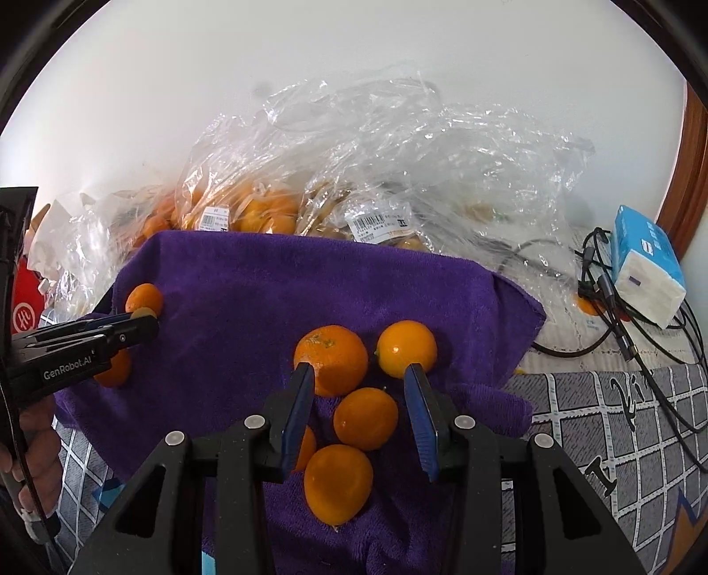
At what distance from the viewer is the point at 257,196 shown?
256 mm

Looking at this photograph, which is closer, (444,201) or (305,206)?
(444,201)

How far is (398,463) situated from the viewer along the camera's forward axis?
120 millimetres

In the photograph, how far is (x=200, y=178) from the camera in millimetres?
264

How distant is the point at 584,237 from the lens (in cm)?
24.8

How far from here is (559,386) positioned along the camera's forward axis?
0.136 metres

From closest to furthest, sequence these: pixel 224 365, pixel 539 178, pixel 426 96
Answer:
pixel 224 365 → pixel 539 178 → pixel 426 96

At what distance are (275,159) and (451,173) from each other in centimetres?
18.2

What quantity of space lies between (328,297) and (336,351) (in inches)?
2.66

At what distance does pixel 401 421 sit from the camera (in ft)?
0.443

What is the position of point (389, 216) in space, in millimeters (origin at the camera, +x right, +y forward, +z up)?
(24, 209, 67)

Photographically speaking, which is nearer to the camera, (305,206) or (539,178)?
(539,178)

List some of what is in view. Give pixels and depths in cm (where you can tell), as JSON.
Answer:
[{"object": "kumquat", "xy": [366, 418], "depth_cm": 11.7}, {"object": "tissue pack", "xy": [648, 270]}, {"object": "mandarin", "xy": [331, 357], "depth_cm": 13.7}]

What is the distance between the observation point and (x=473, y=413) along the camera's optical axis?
10.2 cm

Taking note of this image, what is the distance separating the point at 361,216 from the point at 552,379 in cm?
18.7

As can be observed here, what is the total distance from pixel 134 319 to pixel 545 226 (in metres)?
0.359

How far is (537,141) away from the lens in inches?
6.24

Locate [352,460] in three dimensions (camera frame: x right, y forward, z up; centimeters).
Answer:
(-0.3, 10.2, -6.9)
